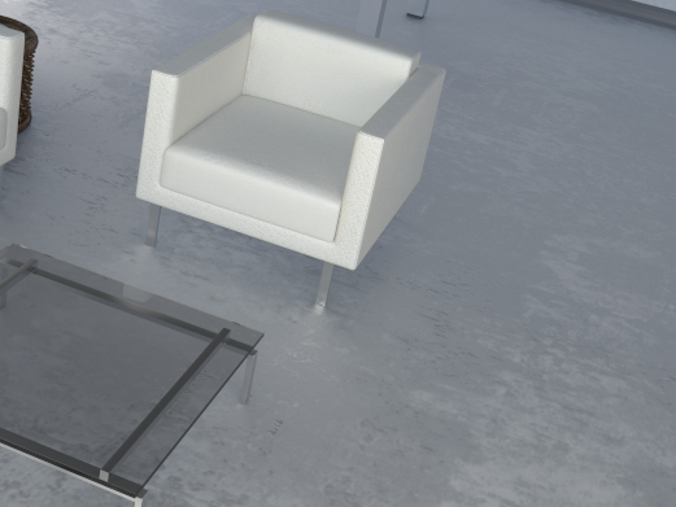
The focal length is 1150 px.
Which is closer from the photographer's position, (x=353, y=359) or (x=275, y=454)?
(x=275, y=454)

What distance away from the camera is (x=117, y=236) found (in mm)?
3710

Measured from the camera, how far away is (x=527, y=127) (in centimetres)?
533

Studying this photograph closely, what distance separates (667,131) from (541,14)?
1811 mm

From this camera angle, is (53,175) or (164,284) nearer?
(164,284)

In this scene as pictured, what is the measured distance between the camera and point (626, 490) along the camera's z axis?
121 inches

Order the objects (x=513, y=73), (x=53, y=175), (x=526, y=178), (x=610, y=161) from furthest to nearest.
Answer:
(x=513, y=73) → (x=610, y=161) → (x=526, y=178) → (x=53, y=175)

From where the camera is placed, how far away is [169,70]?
11.3ft

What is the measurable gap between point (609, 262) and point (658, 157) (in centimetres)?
126

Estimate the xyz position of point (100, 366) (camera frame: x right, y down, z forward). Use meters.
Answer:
(-0.57, 0.27, 2.76)

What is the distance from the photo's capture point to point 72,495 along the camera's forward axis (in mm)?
2634

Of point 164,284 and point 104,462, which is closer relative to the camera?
point 104,462

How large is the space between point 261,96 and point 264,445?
1.49m

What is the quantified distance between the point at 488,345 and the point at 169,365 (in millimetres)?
1148

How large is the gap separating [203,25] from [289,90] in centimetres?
199

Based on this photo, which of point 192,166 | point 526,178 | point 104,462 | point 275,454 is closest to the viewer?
point 104,462

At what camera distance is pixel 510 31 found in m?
6.72

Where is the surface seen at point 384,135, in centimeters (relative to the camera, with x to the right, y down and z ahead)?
(13, -34, 331)

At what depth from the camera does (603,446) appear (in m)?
3.23

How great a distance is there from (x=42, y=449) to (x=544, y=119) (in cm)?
357

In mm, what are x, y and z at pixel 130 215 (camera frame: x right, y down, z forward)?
(-700, -126, 3851)

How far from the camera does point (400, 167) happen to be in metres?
3.68

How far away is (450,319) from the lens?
12.0ft
